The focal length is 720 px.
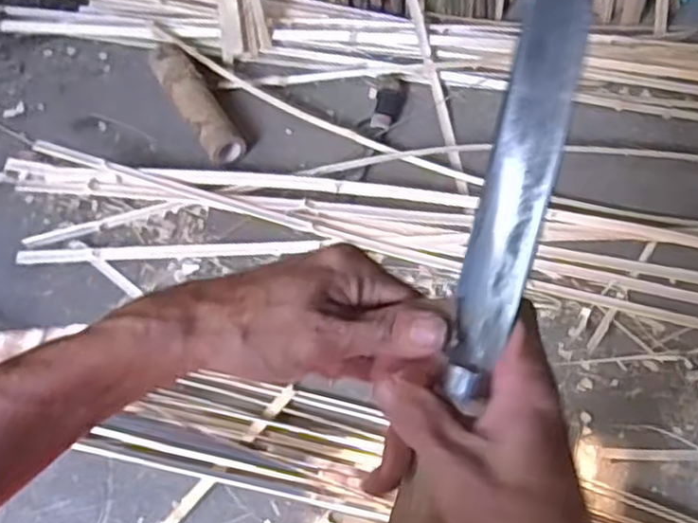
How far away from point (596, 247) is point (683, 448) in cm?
42.6

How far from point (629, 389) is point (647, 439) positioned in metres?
0.095

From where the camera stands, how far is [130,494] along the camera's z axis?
1.299 m

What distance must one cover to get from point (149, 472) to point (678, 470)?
91.3 cm

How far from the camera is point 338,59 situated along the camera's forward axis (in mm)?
1713

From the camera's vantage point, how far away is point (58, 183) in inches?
64.96

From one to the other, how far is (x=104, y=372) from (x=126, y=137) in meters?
1.476

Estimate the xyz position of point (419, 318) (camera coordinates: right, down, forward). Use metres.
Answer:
(0.031, 0.024, 0.294)

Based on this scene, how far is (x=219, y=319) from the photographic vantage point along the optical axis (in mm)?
305

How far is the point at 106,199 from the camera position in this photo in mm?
1621

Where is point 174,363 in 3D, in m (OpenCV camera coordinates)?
(-0.067, 0.043, 0.310)

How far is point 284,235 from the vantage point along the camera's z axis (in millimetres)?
1511

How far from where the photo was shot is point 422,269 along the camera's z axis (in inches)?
56.18

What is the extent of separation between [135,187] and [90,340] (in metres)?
1.338

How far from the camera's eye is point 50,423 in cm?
30.0

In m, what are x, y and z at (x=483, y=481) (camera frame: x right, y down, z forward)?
(0.050, 0.080, 0.252)

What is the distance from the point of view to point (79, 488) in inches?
51.72
